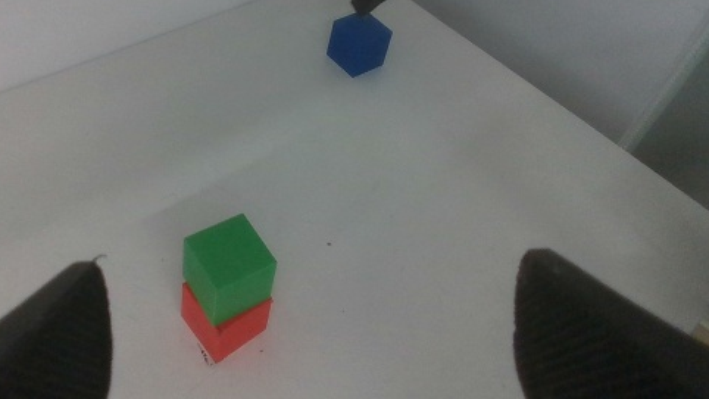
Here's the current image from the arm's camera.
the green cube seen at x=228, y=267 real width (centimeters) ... 6.3
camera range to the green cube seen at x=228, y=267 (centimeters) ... 46.4
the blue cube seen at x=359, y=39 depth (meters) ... 0.753
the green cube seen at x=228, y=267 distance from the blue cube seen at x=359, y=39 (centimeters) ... 37.3
